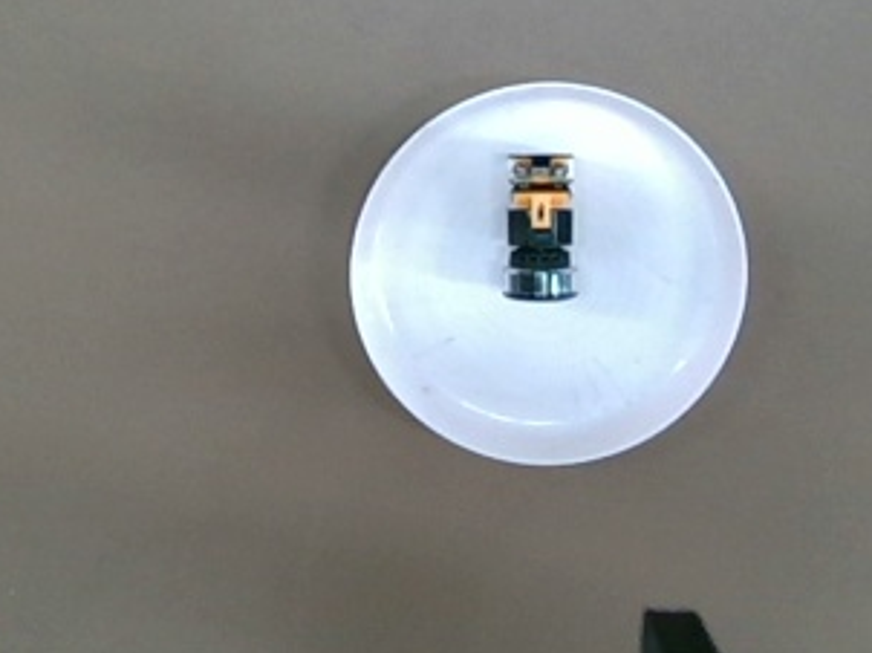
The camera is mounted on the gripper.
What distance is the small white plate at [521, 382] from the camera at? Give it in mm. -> 553 mm
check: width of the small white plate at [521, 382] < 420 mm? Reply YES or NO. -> YES
